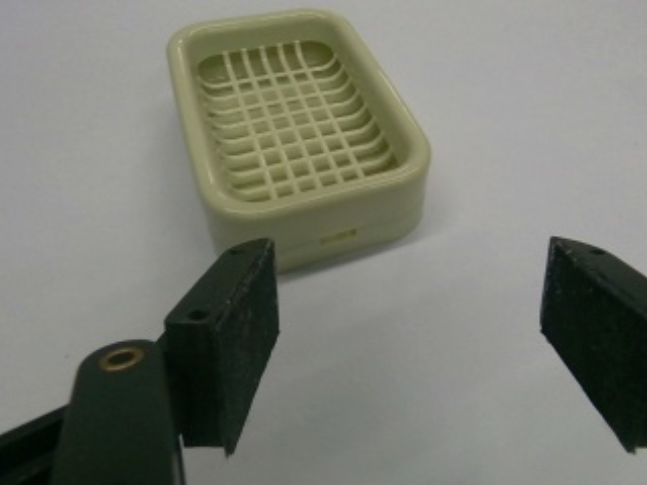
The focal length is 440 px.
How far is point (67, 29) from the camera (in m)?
0.247
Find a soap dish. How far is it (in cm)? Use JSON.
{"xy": [308, 146], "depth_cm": 18.1}
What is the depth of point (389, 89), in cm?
18.0
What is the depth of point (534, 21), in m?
0.283
